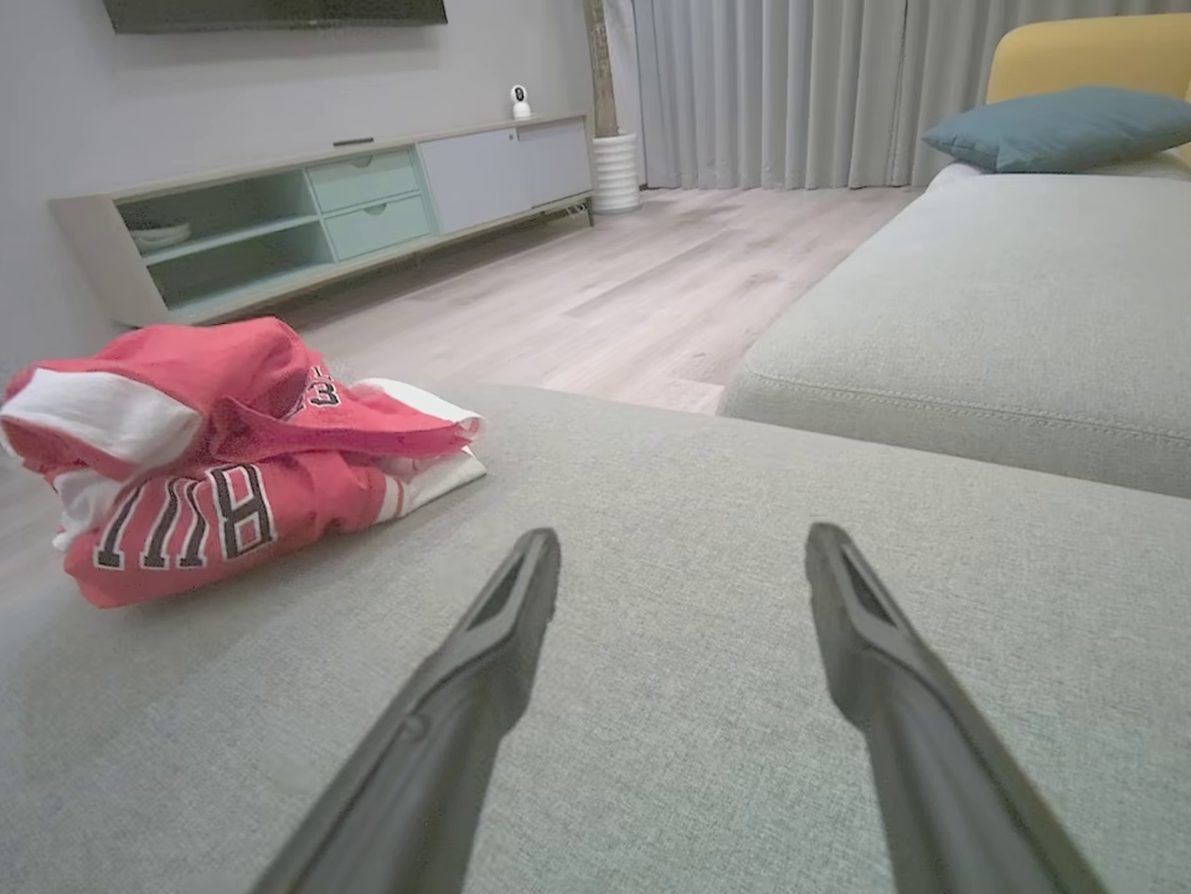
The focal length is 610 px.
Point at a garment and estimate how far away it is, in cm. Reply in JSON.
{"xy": [212, 461], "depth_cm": 30.1}
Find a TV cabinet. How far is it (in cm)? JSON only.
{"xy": [350, 205], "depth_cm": 200.6}
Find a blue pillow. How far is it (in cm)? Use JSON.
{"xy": [1068, 124], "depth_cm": 126.4}
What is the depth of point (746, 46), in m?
3.29
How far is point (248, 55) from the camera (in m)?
1.90
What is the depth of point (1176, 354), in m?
0.48
